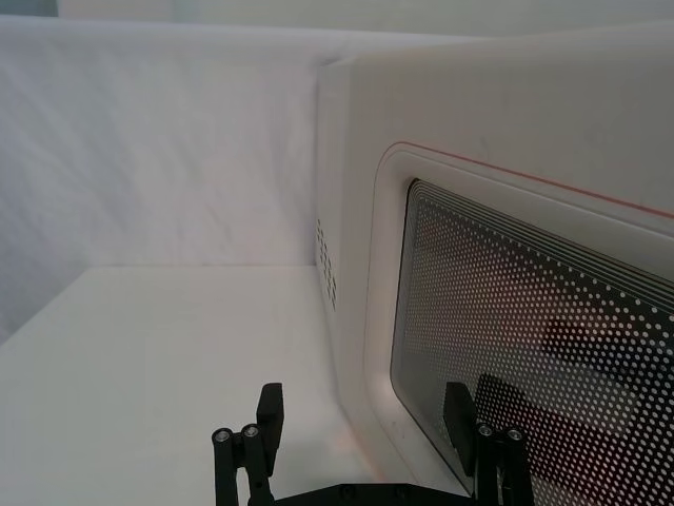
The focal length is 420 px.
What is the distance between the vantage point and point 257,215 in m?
0.54

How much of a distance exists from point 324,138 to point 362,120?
20.5 centimetres

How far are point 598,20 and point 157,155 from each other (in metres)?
0.65

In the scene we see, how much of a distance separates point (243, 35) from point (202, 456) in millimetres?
416

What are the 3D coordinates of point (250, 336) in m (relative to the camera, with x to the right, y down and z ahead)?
(-0.089, 0.082, 0.411)

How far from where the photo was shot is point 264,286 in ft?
1.67

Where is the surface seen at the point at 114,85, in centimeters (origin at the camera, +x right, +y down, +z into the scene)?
(-25.0, -18.5, 45.7)

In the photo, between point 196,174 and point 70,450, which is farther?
point 196,174

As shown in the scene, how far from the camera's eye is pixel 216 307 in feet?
1.50

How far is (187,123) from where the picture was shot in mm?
484

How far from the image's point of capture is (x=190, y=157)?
500 millimetres

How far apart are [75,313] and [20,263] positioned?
163 mm

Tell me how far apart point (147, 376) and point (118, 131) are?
0.29m

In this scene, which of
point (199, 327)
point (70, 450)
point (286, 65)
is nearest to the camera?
point (70, 450)

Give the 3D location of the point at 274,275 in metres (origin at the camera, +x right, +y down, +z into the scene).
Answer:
(-0.085, 0.028, 0.539)

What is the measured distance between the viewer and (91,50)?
44.1 centimetres

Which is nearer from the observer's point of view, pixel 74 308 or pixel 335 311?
pixel 335 311

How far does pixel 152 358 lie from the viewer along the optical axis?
36.9 centimetres

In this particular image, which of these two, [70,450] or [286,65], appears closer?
[70,450]

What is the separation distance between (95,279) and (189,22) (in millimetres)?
353

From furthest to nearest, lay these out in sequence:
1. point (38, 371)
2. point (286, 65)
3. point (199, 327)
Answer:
1. point (286, 65)
2. point (199, 327)
3. point (38, 371)

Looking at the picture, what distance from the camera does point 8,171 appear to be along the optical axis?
477mm

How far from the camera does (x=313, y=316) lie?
17.71 inches
